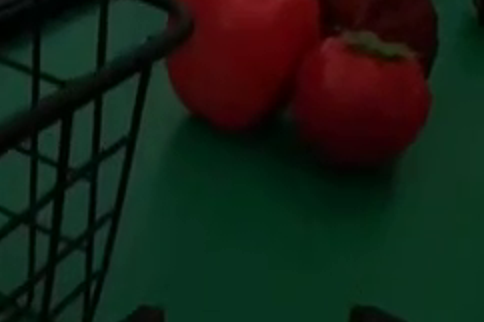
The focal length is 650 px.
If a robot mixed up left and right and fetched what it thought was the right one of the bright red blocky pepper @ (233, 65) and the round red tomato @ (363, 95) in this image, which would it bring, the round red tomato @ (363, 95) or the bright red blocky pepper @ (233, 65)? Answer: The bright red blocky pepper
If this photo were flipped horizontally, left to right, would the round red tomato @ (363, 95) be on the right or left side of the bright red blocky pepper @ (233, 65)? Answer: Left
